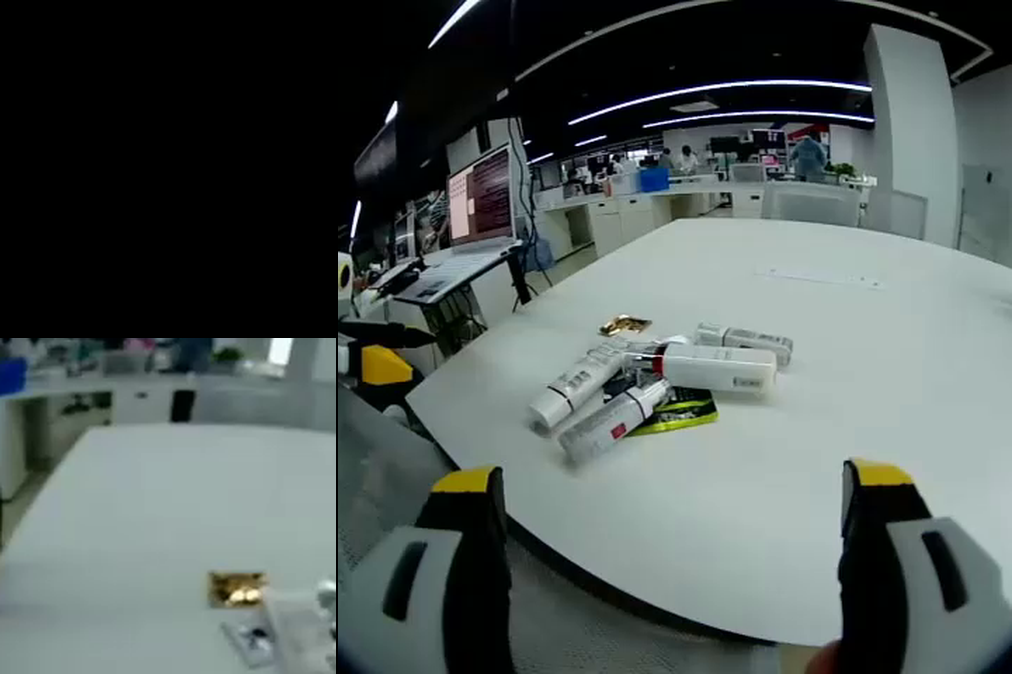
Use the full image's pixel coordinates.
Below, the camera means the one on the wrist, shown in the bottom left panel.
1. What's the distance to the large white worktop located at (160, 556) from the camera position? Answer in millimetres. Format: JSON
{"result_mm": 446}
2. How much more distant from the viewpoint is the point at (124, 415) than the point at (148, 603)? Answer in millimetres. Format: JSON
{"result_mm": 1989}
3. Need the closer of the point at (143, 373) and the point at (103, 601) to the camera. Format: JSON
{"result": "point at (103, 601)"}
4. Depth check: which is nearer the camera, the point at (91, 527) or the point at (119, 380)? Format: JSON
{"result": "point at (91, 527)"}
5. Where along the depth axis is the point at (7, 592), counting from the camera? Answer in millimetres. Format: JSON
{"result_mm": 392}
